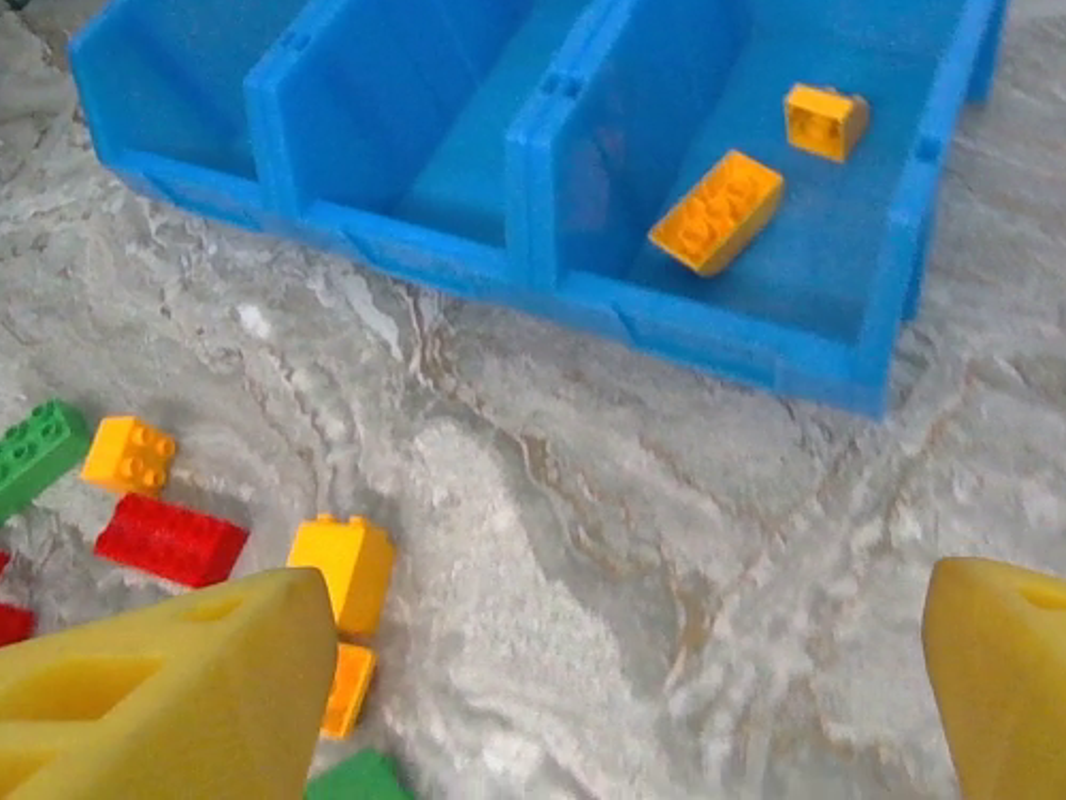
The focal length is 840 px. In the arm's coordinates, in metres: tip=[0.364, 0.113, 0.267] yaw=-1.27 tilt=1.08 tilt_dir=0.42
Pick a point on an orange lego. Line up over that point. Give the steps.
Orange lego: pixel (725, 212)
Going straight down, the gripper lands at: (789, 791)
Gap right in the image ≈ 0.002 m
Gap up in the image ≈ 0.237 m
Image right, in the arm's axes = (cos(yaw), sin(yaw)) = (cos(-1.27), sin(-1.27)) = (0.296, -0.955)
Image up, in the arm's axes = (-sin(yaw), cos(yaw)) = (0.955, 0.296)
Move = gap right * image right + gap up * image up = 0.002 * (0.296, -0.955) + 0.237 * (0.955, 0.296) = (0.227, 0.068) m
New position = tip + move = (0.364, 0.113) + (0.227, 0.068) = (0.591, 0.181) m
Distance to move = sqrt(0.227^2 + 0.068^2) = 0.237 m
Lined up already (within 0.02 m)? 0.237 >= 0.02, so no
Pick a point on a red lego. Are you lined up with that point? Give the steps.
Red lego: pixel (184, 545)
Going straight down, the gripper lands at: (789, 791)
Gap right in the image ≈ -0.258 m
Gap up in the image ≈ 0.102 m
Image right, in the arm's axes = (cos(yaw), sin(yaw)) = (cos(-1.27), sin(-1.27)) = (0.296, -0.955)
Image up, in the arm's axes = (-sin(yaw), cos(yaw)) = (0.955, 0.296)
Move = gap right * image right + gap up * image up = -0.258 * (0.296, -0.955) + 0.102 * (0.955, 0.296) = (0.021, 0.277) m
New position = tip + move = (0.364, 0.113) + (0.021, 0.277) = (0.385, 0.390) m
Distance to move = sqrt(0.021^2 + 0.277^2) = 0.278 m
Lined up (within 0.02 m)? 0.278 >= 0.02, so no
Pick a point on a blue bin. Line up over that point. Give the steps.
Blue bin: pixel (444, 62)
Going straight down, the gripper lands at: (789, 791)
Gap right in the image ≈ -0.150 m
Gap up in the image ≈ 0.369 m
Image right, in the arm's axes = (cos(yaw), sin(yaw)) = (cos(-1.27), sin(-1.27)) = (0.296, -0.955)
Image up, in the arm's axes = (-sin(yaw), cos(yaw)) = (0.955, 0.296)
Move = gap right * image right + gap up * image up = -0.150 * (0.296, -0.955) + 0.369 * (0.955, 0.296) = (0.308, 0.252) m
New position = tip + move = (0.364, 0.113) + (0.308, 0.252) = (0.672, 0.365) m
Distance to move = sqrt(0.308^2 + 0.252^2) = 0.398 m
Lined up already (within 0.02 m)? 0.398 >= 0.02, so no
